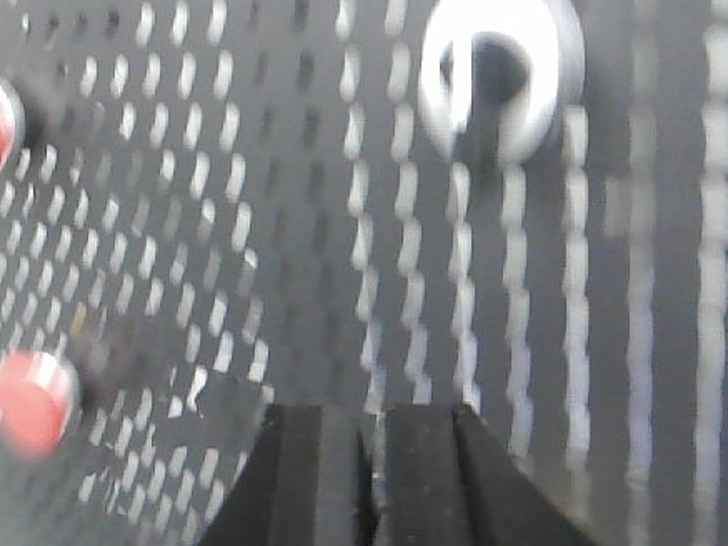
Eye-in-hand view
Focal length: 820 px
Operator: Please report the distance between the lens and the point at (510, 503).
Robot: 0.087 m.
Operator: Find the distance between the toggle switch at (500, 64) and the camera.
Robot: 0.194 m.
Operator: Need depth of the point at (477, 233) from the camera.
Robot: 0.221 m.
